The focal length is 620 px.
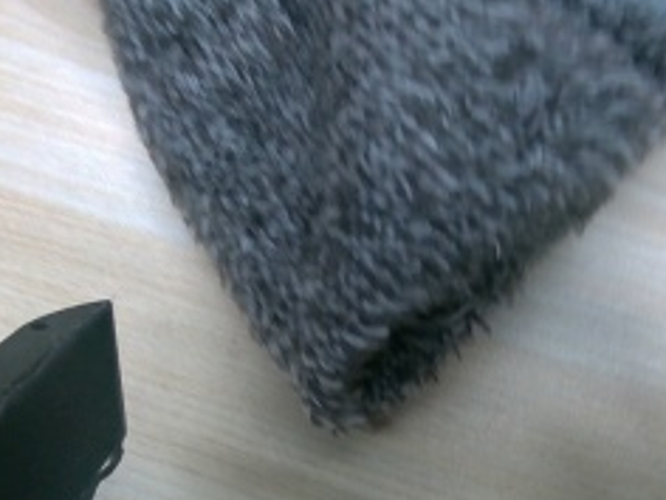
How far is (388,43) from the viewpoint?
3.21 inches

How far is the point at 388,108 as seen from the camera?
3.13 inches

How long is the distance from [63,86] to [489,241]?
0.387 ft

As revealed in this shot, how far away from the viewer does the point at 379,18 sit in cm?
8.2

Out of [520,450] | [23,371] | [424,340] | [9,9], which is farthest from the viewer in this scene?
[9,9]

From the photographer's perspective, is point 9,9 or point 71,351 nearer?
point 71,351

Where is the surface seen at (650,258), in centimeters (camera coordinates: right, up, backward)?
(6.6, -0.2, -12.7)

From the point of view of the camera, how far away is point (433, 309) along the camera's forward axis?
0.084 metres

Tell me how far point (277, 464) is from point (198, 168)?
0.055 metres

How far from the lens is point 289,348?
90mm

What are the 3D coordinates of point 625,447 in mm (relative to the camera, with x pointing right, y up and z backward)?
(54, -37, -111)

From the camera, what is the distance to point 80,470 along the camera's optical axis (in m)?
0.076

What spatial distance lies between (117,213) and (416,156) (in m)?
0.081

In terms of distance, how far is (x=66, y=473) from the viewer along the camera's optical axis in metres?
0.073

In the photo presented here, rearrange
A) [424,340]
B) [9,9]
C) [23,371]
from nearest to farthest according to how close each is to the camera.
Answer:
[23,371] < [424,340] < [9,9]

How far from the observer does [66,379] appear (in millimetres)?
73

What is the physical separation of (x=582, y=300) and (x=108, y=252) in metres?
0.100

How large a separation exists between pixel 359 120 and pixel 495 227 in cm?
2.2

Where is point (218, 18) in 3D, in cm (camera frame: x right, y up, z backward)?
(-2.0, 4.0, -10.9)

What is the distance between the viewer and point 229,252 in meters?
0.095

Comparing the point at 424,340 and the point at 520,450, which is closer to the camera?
the point at 424,340

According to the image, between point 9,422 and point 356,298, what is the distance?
0.140 ft

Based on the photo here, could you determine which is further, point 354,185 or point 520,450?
point 520,450
